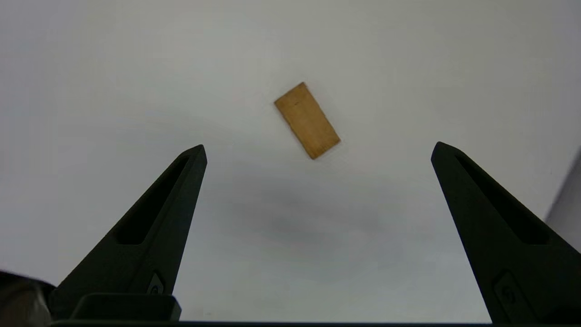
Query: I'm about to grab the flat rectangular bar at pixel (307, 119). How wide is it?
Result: That'd be about 3.4 centimeters.
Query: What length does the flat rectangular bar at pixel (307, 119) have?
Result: 6.5 centimeters end to end.
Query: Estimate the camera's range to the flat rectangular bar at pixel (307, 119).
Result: The camera is 27.0 centimeters from the flat rectangular bar at pixel (307, 119).
